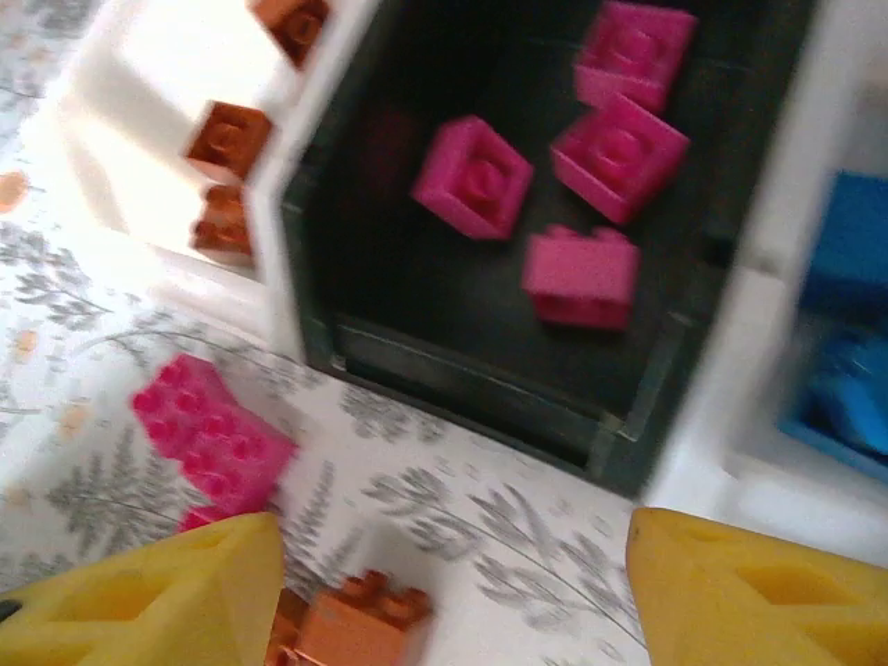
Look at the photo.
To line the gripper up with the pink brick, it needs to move 9 mm right.
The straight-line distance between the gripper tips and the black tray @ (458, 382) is 74 mm.
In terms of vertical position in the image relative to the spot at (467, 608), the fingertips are further up.
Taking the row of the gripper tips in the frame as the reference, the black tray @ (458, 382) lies above it.
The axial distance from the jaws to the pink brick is 130 mm.
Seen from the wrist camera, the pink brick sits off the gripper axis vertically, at 42 mm up.
